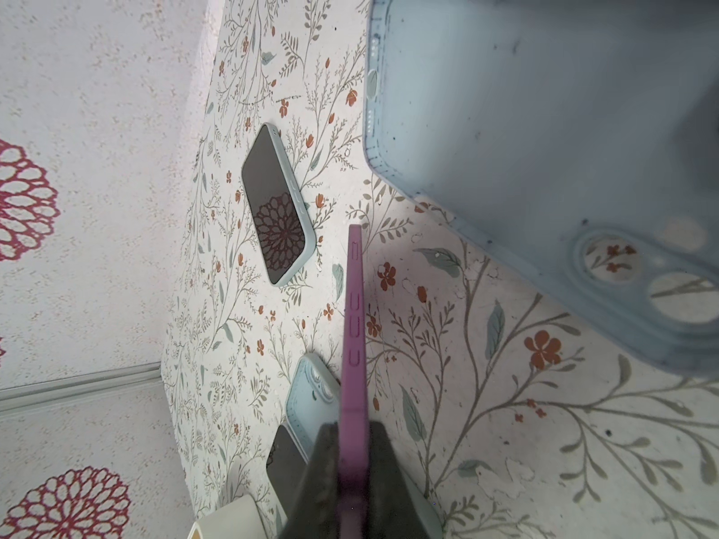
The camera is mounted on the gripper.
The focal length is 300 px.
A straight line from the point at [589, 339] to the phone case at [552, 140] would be 8.0 cm long.
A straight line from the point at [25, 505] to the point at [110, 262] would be 39.3 cm long.
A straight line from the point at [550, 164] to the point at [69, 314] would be 76.3 cm long.
